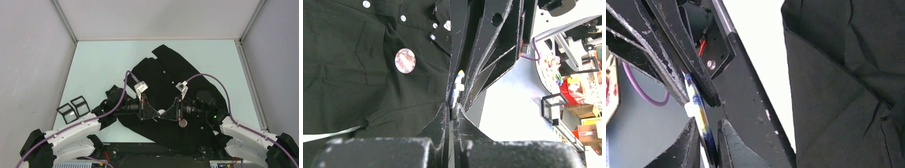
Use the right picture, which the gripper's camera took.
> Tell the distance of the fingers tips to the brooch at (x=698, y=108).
Close to 0.7in.
